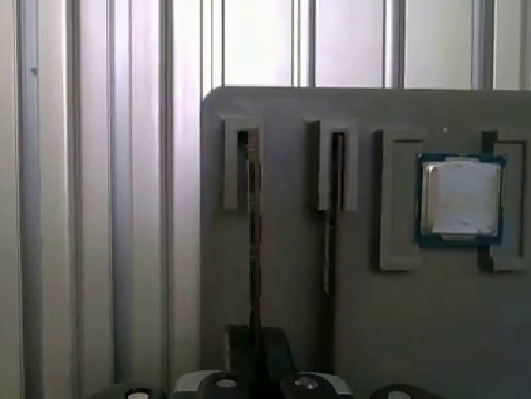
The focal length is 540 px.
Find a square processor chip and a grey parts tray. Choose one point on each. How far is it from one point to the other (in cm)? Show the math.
Square processor chip: at (458, 202), depth: about 21.5 cm
Grey parts tray: at (474, 324), depth: about 23.0 cm
Gap in the image plane: about 5.5 cm
Depth gap = 23.0 - 21.5 = 1.5 cm
Straight-line distance = sqrt(gap in the image plane^2 + depth gap^2) = sqrt(5.5^2 + 1.5^2) = 5.7 cm
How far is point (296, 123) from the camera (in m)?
0.22
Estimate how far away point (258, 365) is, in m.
0.14
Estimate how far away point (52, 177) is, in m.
0.23
